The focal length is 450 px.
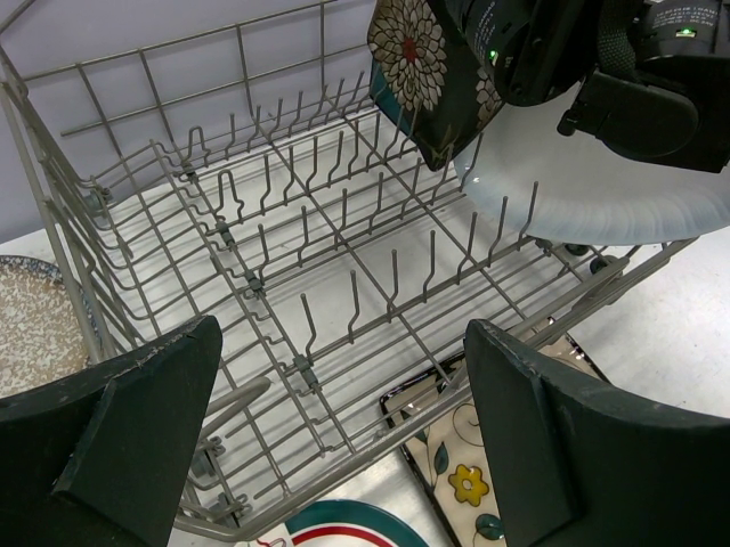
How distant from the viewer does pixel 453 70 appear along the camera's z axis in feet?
1.445

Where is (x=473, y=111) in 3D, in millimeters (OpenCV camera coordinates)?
(116, -164, 438)

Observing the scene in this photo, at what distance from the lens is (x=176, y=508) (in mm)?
116

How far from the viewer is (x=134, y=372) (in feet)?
0.315

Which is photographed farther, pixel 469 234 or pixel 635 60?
pixel 469 234

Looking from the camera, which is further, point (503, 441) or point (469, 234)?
point (469, 234)

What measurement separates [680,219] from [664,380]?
0.191 metres

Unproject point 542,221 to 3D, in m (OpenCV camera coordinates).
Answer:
(0.193, -0.058, 0.464)

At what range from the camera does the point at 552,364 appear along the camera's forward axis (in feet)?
0.328

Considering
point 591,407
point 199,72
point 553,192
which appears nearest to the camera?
point 591,407

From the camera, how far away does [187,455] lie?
0.123 m

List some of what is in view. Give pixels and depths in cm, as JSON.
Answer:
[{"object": "black floral square plate", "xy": [428, 63], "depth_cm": 46.7}]

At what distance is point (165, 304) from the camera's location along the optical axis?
1.532ft

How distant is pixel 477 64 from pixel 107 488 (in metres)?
0.434

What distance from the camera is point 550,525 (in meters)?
0.084

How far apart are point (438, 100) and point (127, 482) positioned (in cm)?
46.9

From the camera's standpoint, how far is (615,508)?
65 mm

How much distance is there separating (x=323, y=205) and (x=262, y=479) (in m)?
0.312
